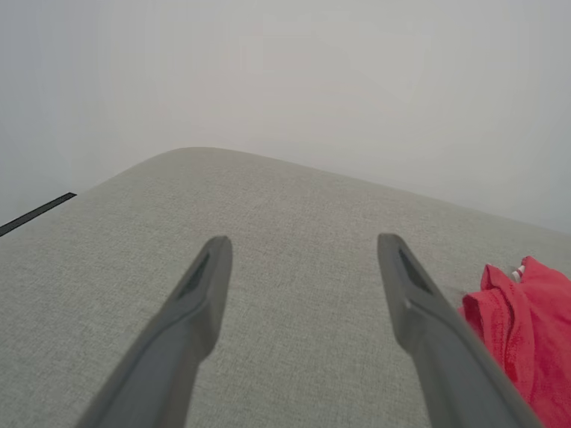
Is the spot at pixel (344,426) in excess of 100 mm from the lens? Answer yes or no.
Yes

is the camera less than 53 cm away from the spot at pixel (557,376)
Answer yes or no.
Yes

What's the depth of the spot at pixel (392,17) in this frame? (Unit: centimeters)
Approx. 57.7 cm

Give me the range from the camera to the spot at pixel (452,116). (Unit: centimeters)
Approx. 63.1 cm

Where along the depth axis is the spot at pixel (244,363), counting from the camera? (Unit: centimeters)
Approx. 26.2 cm

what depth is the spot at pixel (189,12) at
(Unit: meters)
Approx. 0.677 m

